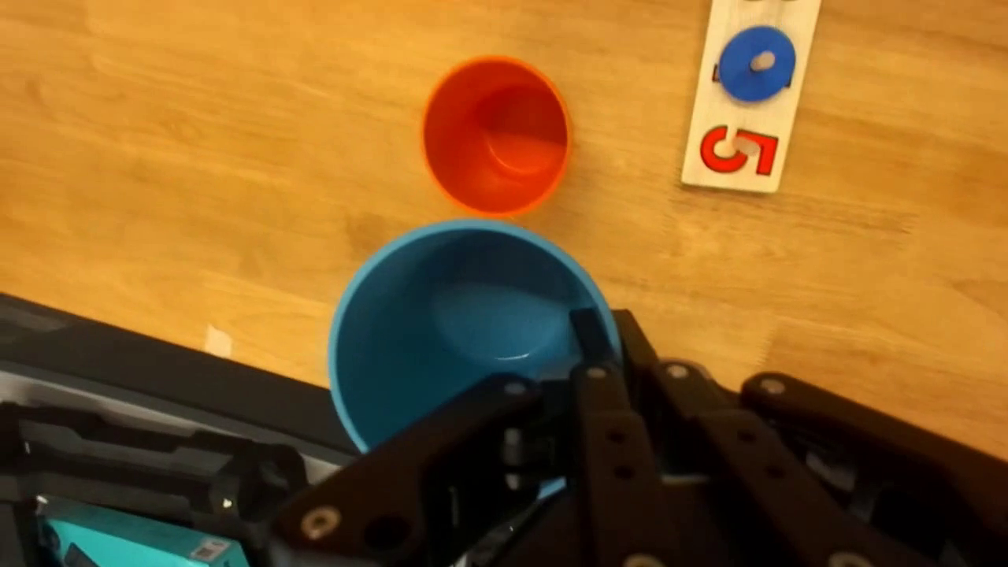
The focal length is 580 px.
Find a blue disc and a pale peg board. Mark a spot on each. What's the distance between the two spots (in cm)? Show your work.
Blue disc: pixel (750, 85), depth: about 31.3 cm
Pale peg board: pixel (765, 116), depth: about 32.4 cm
Difference in the image plane: about 1.9 cm
Depth difference = 32.4 - 31.3 = 1.1 cm
Straight-line distance = sqrt(difference in the image plane^2 + depth difference^2) = sqrt(1.9^2 + 1.1^2) = 2.2 cm
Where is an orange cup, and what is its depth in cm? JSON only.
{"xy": [494, 115], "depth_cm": 36.2}
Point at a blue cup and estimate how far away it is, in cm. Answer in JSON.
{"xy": [460, 300], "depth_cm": 22.3}
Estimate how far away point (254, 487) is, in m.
0.834
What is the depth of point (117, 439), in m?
0.886
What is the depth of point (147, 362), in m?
1.019
